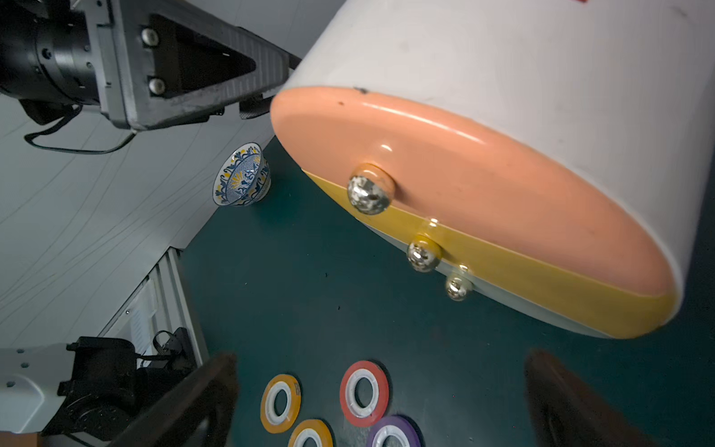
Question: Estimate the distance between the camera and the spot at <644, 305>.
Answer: 3.7 in

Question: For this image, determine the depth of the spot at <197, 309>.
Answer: 20.9 in

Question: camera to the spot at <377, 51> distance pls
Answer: 3.6 in

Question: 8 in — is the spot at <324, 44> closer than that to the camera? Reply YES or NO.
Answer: YES

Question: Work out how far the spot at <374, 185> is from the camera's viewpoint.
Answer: 4.3 in

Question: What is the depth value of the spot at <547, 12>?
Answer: 3.1 in

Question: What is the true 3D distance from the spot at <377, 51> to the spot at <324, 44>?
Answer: 1.2 in

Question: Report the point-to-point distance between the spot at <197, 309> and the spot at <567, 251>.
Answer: 22.3 in

